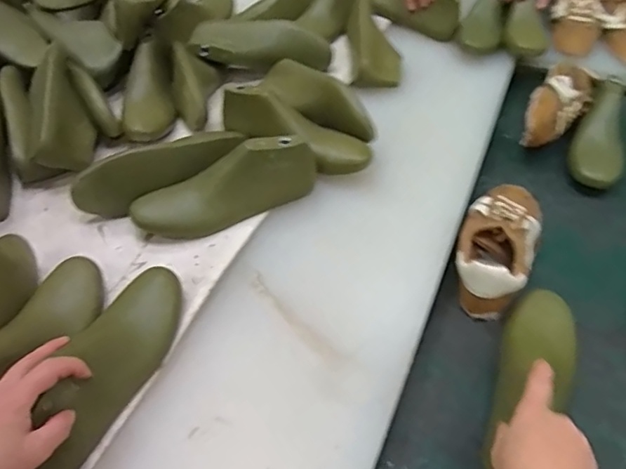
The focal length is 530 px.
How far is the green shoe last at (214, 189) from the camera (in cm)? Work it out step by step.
Edges: (136, 225), (313, 152)
Actual size ≈ 23.3 cm
Size in the image = sqrt((313 - 136)^2 + (225 - 152)^2) = 191 px
Depth = focal length * actual size / size in the image = 530 * 23.3 / 191 = 64.7 cm
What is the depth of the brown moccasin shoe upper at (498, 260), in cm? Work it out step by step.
Edges: (512, 184), (479, 319)
Actual size ≈ 17.3 cm
Size in the image = sqrt((512 - 479)^2 + (319 - 184)^2) = 139 px
Depth = focal length * actual size / size in the image = 530 * 17.3 / 139 = 66.0 cm
